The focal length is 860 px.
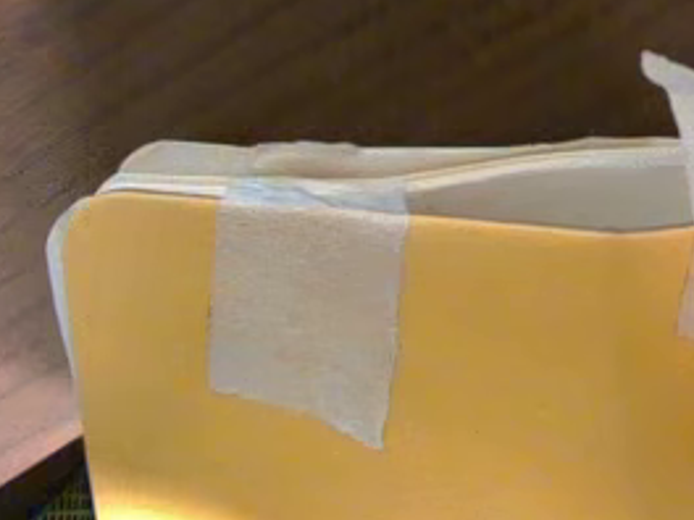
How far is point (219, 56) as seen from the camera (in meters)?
0.099

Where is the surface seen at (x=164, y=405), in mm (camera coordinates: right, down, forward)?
(-16, 13, 84)

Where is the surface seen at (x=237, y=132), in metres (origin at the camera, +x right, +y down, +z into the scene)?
(-0.012, -0.015, 0.102)

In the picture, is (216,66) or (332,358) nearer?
(332,358)

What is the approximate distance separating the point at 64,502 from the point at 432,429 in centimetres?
3.3

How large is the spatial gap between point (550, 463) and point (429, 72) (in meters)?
0.044

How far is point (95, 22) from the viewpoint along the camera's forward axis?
0.100 meters

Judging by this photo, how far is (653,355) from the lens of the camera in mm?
73

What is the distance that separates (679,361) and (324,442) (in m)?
0.033

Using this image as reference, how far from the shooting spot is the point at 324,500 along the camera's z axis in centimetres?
8.3

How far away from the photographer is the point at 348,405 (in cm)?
8.0

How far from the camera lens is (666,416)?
0.243ft

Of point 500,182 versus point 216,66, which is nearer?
point 500,182

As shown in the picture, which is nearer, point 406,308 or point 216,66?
point 406,308

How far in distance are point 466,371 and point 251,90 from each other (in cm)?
4.3

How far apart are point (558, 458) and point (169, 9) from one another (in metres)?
0.064

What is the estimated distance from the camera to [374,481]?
0.082m

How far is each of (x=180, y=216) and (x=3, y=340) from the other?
50mm

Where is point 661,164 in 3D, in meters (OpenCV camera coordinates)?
(0.028, -0.008, 0.073)

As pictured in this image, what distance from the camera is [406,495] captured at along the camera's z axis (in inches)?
3.20

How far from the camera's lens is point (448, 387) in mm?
77
